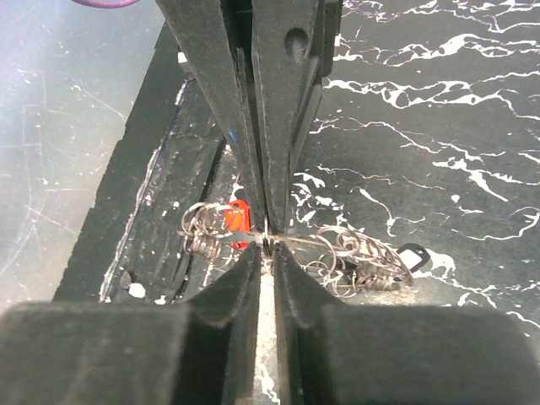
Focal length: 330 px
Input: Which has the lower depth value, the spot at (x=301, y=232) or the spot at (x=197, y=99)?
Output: Should be the spot at (x=301, y=232).
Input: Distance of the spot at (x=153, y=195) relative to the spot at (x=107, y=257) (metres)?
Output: 0.077 meters
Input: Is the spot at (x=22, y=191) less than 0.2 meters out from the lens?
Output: no
